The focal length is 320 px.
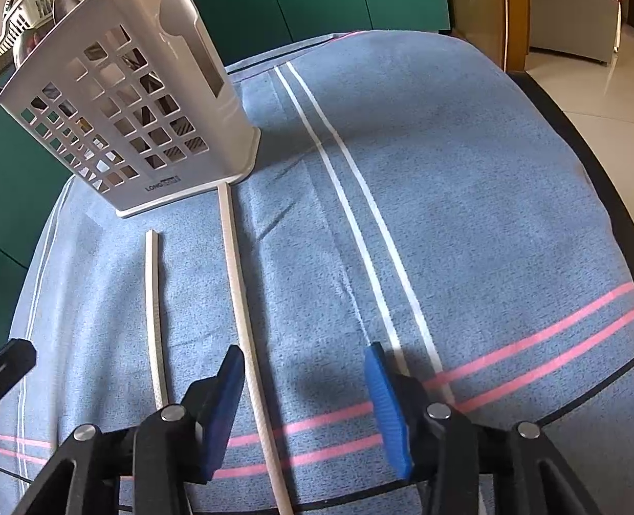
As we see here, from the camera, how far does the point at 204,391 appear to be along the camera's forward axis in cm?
8.5

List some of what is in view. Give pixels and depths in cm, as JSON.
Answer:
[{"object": "cream chopstick", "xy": [243, 325], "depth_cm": 14.6}, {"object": "basket", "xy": [128, 120], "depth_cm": 15.0}]

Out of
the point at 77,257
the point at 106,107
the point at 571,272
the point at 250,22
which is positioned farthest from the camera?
the point at 250,22

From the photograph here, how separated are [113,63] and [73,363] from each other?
0.195m

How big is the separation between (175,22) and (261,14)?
5.171ft

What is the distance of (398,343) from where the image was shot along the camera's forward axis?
4.90 inches

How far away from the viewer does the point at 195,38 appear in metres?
0.142

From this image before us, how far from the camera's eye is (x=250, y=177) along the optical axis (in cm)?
20.3

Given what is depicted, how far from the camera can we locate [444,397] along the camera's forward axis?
0.353ft

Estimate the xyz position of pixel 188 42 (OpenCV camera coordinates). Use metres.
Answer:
(-0.071, -0.122, 0.136)

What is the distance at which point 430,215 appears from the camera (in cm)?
15.3

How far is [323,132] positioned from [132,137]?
128mm

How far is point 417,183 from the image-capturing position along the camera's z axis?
6.49 inches

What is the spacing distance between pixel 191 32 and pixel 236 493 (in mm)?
239

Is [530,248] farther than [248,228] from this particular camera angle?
No

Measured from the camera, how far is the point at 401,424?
72 millimetres

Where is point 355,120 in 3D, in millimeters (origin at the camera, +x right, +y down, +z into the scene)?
(27, -96, 206)

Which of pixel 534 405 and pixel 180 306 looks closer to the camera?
pixel 534 405
